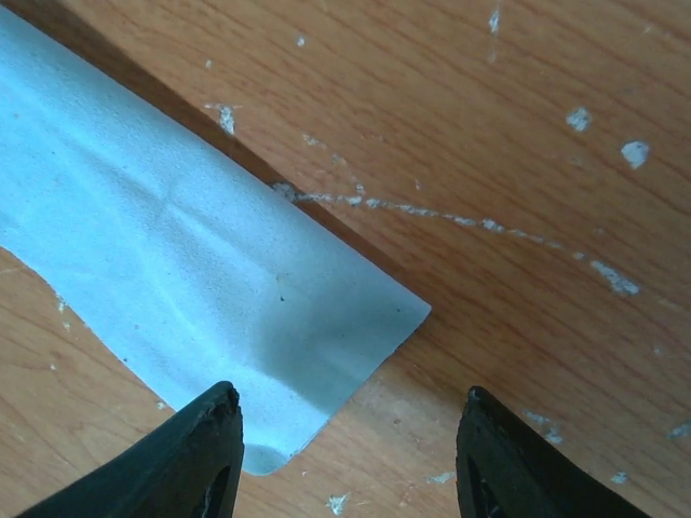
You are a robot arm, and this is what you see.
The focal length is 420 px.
> What's the distance to the spot at pixel (293, 62) from the camera position?
90 mm
> Is the gap between the camera and the spot at pixel (474, 446) smaller than 40 mm?
no
> How far is the spot at pixel (192, 201) from where the picture was taken?
98 mm
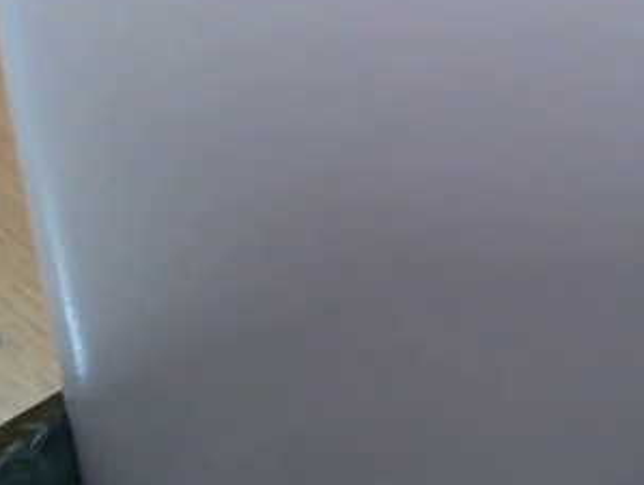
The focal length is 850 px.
> What's the distance to the spot at pixel (242, 72) from the camera position?
82 mm
> Is the gap between the camera and the spot at pixel (48, 16) smaller than 40 mm?
no
> How far is the spot at pixel (304, 108) from where the picture was taken?
82 mm
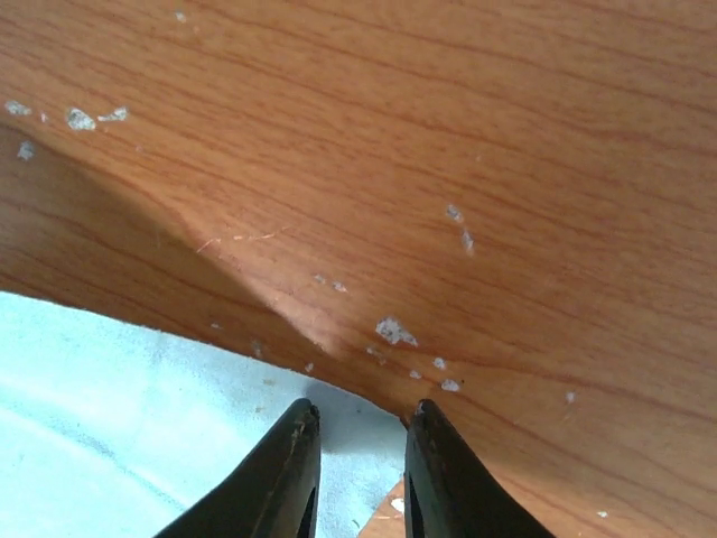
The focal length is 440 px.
> What's the distance to the spot at pixel (255, 238) from the camera position?
93 mm
> Is the gap between the camera and the spot at pixel (289, 71) smaller than 40 mm?
no
> How far is the spot at pixel (374, 21) from where the picture was taken?
79 mm
